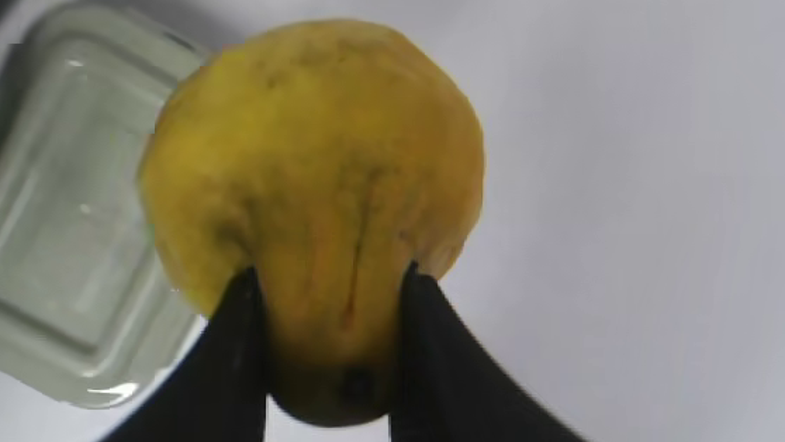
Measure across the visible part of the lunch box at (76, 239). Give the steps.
Physical size ≈ 14.7 cm
Edge pixels: (13, 376), (174, 32)
Size in pixels = √((174 − 13)² + (376 − 32)²) = 380 px
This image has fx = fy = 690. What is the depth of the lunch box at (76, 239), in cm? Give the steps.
Distance from the camera = focal length × physical size / size in pixels = 690 × 14.7 / 380 = 26.7 cm
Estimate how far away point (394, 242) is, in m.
0.111
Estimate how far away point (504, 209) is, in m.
0.325
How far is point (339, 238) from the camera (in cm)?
10.7
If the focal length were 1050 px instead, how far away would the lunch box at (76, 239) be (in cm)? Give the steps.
Distance from the camera = focal length × physical size / size in pixels = 1050 × 14.7 / 380 = 40.6 cm
